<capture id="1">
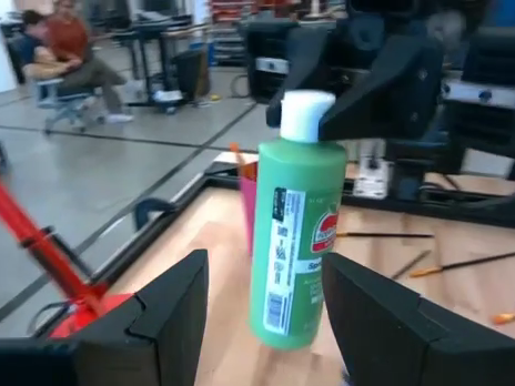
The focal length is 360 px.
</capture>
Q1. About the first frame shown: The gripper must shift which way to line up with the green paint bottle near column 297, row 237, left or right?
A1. right

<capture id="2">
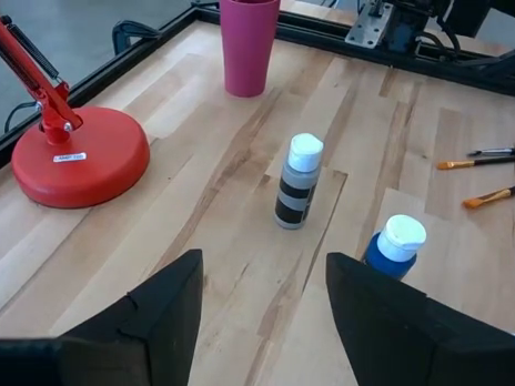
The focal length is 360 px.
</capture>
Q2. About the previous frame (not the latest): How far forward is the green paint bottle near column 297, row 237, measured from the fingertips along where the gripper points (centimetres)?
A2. ~8.2 cm

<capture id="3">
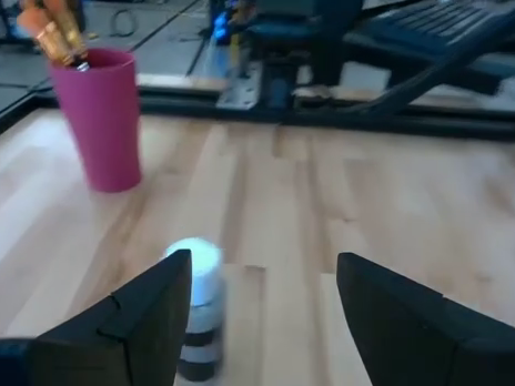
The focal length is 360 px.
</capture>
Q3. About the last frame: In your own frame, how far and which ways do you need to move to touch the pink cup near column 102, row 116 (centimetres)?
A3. 13.1 cm left, then 1.7 cm up, then 24.1 cm forward

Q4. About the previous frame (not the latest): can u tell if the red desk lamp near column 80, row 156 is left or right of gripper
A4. left

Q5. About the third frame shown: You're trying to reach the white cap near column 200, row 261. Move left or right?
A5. left

